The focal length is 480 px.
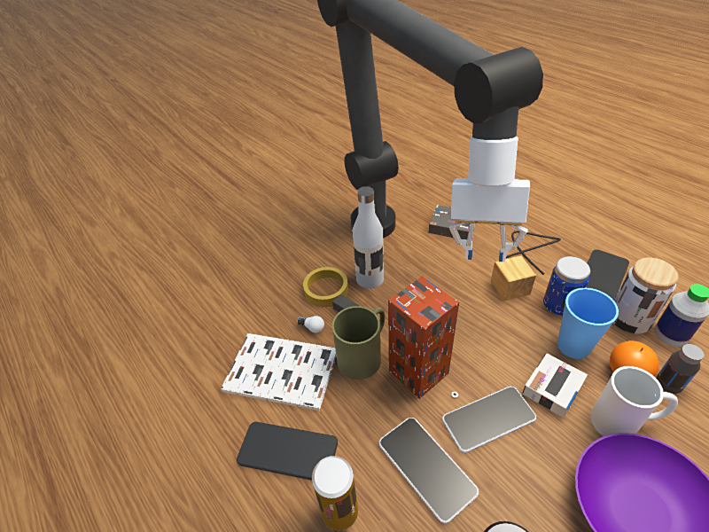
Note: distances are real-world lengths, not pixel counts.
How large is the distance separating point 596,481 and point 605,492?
0.018 m

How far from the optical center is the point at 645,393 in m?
0.731

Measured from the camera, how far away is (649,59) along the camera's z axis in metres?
1.731

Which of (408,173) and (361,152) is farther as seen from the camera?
(408,173)

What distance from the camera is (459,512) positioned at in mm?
686

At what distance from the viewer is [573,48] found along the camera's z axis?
1.843 metres

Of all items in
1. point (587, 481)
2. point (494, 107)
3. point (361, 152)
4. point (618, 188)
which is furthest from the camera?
point (618, 188)

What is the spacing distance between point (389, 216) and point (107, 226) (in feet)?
2.361

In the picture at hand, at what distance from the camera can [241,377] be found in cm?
86.4

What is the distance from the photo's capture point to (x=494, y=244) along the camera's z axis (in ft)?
3.573

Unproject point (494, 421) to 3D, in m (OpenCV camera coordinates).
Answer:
(0.229, 0.254, 0.779)

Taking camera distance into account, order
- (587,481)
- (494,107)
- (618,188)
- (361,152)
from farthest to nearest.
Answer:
(618,188) > (361,152) > (587,481) > (494,107)

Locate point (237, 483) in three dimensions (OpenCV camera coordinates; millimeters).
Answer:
(-182, 338, 740)

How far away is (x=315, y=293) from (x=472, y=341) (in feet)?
1.111

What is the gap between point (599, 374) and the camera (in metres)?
0.838

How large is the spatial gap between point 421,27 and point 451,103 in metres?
0.908

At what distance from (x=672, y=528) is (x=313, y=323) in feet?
2.073

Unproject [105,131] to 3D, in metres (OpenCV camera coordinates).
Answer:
(-0.825, -0.445, 1.582)

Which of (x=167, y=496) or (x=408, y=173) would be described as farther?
(x=408, y=173)

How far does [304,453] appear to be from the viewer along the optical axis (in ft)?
2.491

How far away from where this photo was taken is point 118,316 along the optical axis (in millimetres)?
1000

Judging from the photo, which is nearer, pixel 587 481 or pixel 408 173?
pixel 587 481

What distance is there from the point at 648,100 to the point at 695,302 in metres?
0.991
